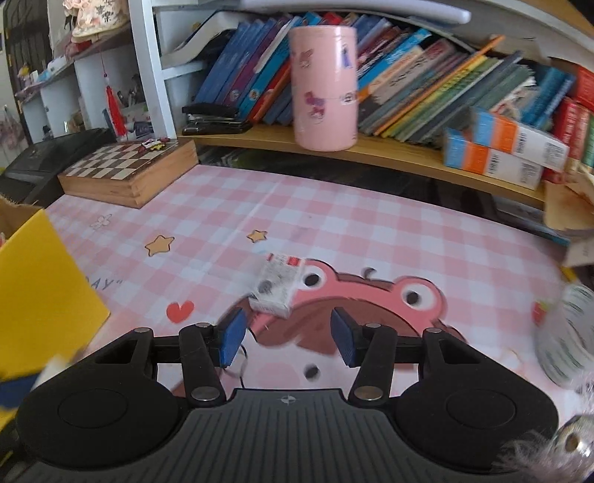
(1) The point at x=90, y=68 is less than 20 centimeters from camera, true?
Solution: nope
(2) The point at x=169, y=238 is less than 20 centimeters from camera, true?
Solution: nope
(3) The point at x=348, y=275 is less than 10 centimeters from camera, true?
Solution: nope
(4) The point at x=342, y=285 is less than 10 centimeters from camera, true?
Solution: nope
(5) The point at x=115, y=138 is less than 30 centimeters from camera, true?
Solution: nope
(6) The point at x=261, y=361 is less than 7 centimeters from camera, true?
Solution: nope
